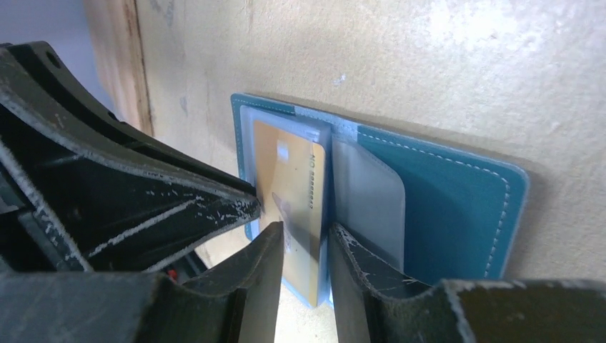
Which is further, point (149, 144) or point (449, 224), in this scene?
point (149, 144)

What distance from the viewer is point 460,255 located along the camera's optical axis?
0.102 meters

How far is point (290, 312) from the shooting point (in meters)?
0.217

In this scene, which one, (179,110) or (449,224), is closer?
(449,224)

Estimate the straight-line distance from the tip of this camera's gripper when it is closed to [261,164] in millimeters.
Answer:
43

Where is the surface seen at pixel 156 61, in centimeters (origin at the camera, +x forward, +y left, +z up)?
(29.8, 14.8, 11.1)

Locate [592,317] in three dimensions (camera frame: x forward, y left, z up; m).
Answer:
(0.031, -0.028, -0.014)

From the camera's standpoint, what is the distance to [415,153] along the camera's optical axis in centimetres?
10.5

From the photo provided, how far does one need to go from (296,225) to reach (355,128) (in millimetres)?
58

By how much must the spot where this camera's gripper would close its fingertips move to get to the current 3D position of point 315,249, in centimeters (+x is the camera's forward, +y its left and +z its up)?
(0.0, -0.5, -0.9)

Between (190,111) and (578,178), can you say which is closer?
(578,178)

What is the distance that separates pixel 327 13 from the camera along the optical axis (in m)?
0.124

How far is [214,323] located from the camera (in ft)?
0.159

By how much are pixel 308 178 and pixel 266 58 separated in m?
0.071

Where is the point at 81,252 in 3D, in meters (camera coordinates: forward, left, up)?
(0.125, 0.093, -0.031)

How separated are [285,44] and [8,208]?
4.96 inches

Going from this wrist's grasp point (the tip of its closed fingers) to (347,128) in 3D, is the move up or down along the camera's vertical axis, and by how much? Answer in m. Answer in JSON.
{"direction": "up", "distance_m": 0.046}

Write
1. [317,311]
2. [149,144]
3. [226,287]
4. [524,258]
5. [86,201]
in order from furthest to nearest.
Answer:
[317,311], [149,144], [86,201], [524,258], [226,287]

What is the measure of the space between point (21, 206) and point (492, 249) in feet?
0.521

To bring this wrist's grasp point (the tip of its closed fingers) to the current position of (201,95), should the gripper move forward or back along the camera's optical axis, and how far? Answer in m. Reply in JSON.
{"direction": "forward", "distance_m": 0.090}

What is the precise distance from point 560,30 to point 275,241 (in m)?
0.101

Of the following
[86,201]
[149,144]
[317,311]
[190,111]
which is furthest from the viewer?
[190,111]

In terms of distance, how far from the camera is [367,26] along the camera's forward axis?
0.111 m

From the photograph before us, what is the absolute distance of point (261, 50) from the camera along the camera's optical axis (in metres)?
0.163

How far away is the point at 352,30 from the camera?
0.382 ft

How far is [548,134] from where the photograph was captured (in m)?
0.079

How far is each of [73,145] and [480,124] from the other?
0.451ft
